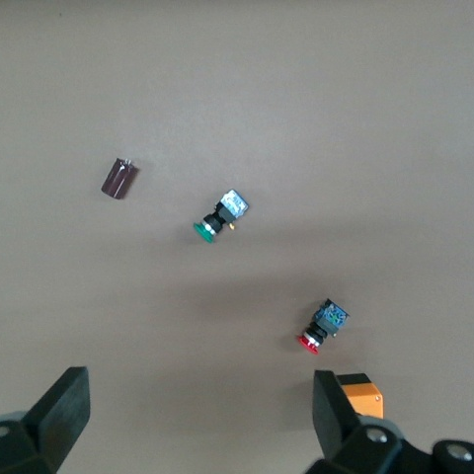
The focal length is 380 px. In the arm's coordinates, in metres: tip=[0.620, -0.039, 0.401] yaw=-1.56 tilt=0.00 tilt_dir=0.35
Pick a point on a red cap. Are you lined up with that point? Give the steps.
Red cap: pixel (309, 346)
Going straight down, the gripper lands at: (220, 248)
Error right in the image ~ 0.130 m
Error up in the image ~ -0.143 m
Image right, in the arm's axes = (cos(yaw), sin(yaw)) = (cos(-1.56), sin(-1.56)) = (0.011, -1.000)
Image up, in the arm's axes = (-sin(yaw), cos(yaw)) = (1.000, 0.011)
Move = error right * image right + error up * image up = 0.130 * (0.011, -1.000) + (-0.143) * (1.000, 0.011) = (-0.142, -0.132) m
Goal = tip + move = (0.620, -0.039) + (-0.142, -0.132) = (0.478, -0.171) m
Length of the move = sqrt((-0.142)**2 + (-0.132)**2) = 0.194 m
Lined up (within 0.02 m)? 0.194 >= 0.02, so no
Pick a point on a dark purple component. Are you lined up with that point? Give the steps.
Dark purple component: pixel (122, 173)
Going straight down, the gripper lands at: (220, 248)
Error right in the image ~ -0.131 m
Error up in the image ~ 0.109 m
Image right, in the arm's axes = (cos(yaw), sin(yaw)) = (cos(-1.56), sin(-1.56)) = (0.011, -1.000)
Image up, in the arm's axes = (-sin(yaw), cos(yaw)) = (1.000, 0.011)
Move = error right * image right + error up * image up = -0.131 * (0.011, -1.000) + 0.109 * (1.000, 0.011) = (0.108, 0.132) m
Goal = tip + move = (0.620, -0.039) + (0.108, 0.132) = (0.728, 0.093) m
Length of the move = sqrt(0.108**2 + 0.132**2) = 0.171 m
Lined up (within 0.02 m)? 0.171 >= 0.02, so no
